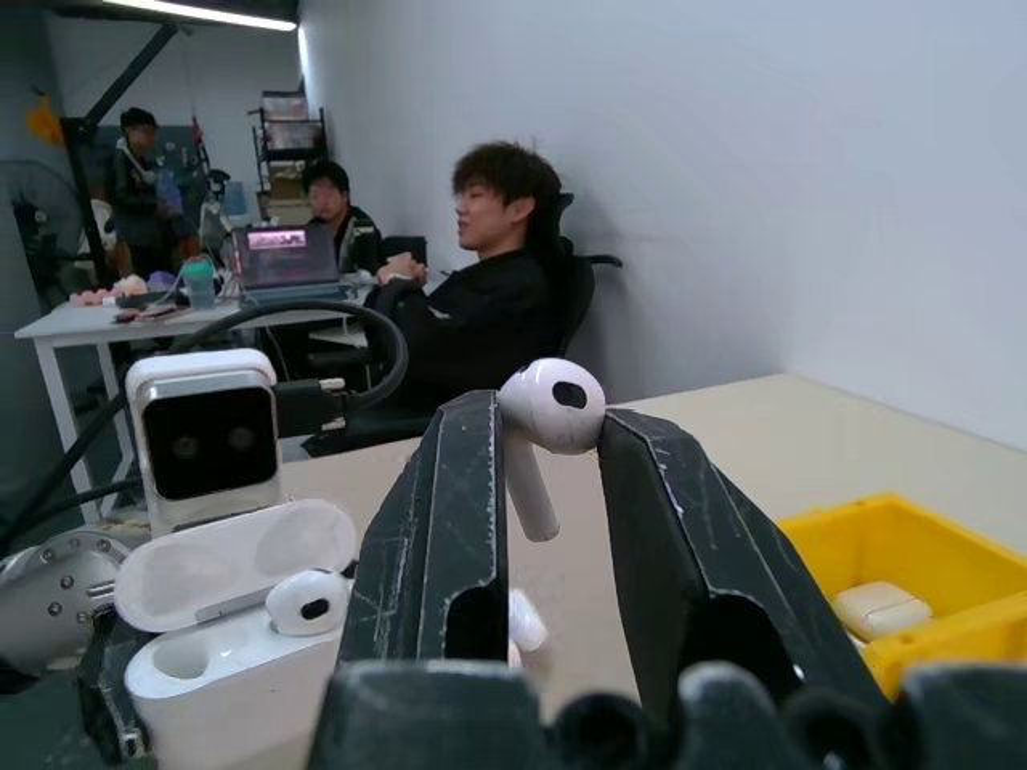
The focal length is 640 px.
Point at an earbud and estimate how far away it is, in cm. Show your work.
Location: (308, 602)
Endpoints: (307, 571), (307, 634)
Apparent size = 634 − 571 = 63 px
Physical size ≈ 1.4 cm
Depth = focal length × physical size / apparent size = 640 × 1.4 / 63 = 14.2 cm
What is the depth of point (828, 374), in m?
0.807
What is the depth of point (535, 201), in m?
1.279
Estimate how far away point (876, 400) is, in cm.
75.0
